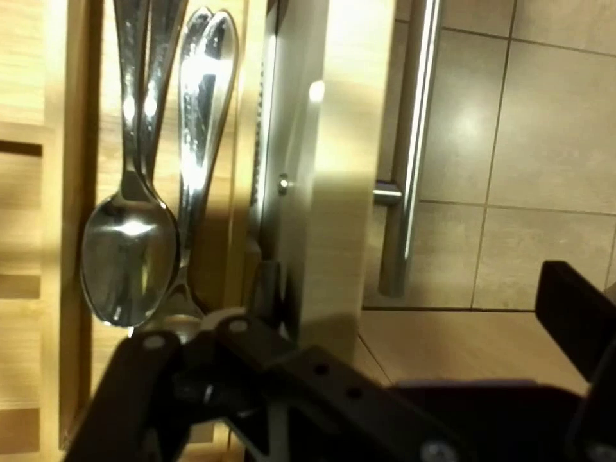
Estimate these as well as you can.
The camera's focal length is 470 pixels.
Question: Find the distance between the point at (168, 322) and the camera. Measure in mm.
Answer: Roughly 189 millimetres

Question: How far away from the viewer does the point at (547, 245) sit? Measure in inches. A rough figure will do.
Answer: Roughly 41 inches

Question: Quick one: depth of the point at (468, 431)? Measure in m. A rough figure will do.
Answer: Roughly 0.08 metres

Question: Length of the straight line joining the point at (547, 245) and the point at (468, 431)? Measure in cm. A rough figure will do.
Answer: Roughly 109 centimetres

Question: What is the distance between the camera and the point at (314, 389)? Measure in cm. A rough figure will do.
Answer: Roughly 9 centimetres

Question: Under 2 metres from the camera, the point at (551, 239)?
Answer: Yep

